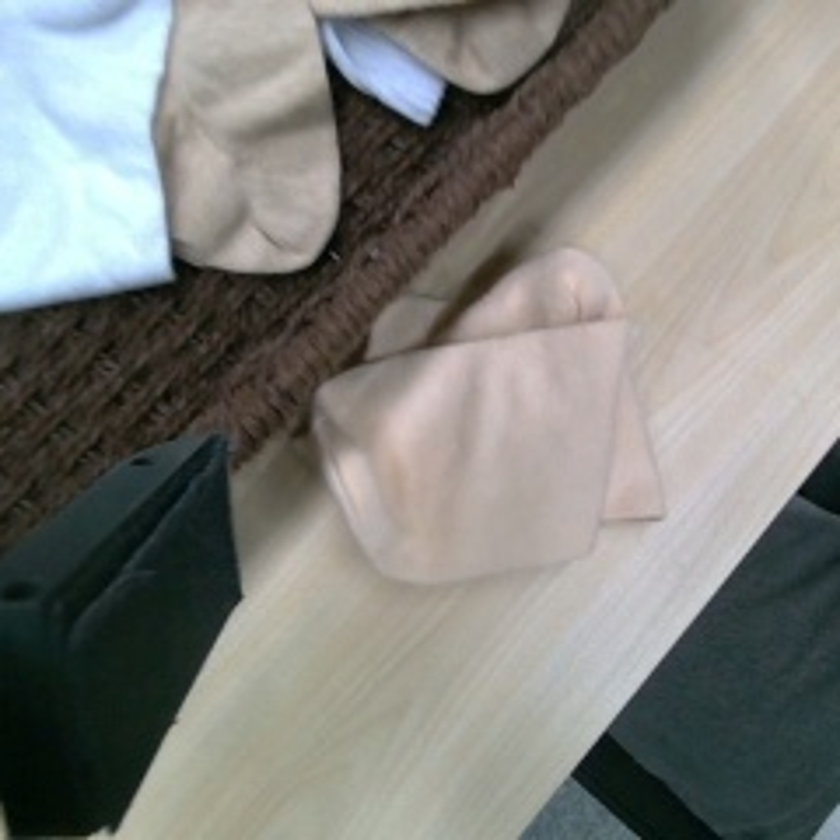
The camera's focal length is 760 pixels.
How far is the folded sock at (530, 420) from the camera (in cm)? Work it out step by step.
True size ≈ 11.5 cm
Edges: (345, 513), (636, 368)
Size in the image = √((636 - 345)² + (513 - 368)²) = 325 px
Depth = focal length · true size / size in the image = 760 · 11.5 / 325 = 26.9 cm
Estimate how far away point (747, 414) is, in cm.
30.4
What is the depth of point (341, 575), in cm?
27.3
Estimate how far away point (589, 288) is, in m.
0.282
